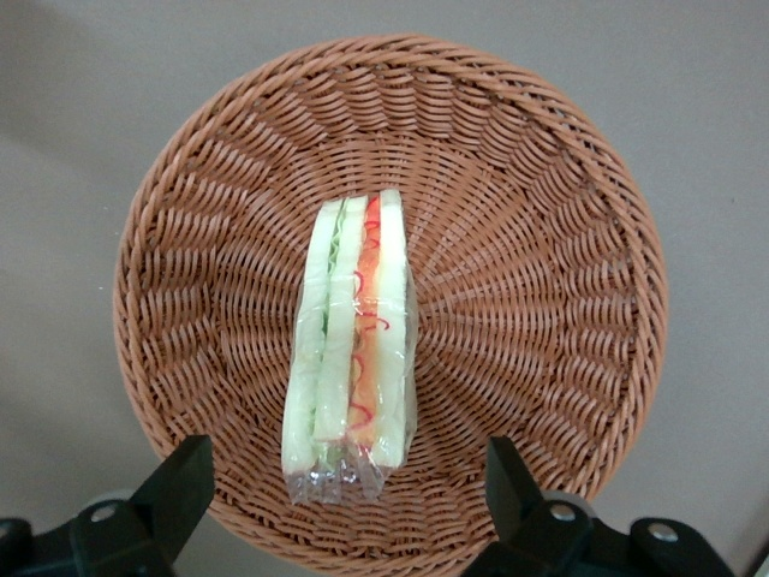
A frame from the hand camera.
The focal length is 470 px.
offset from gripper axis to the sandwich seen at [351, 343]: 3 mm left, 25 mm up
fingertip plane to the sandwich seen at [351, 343]: 42 mm
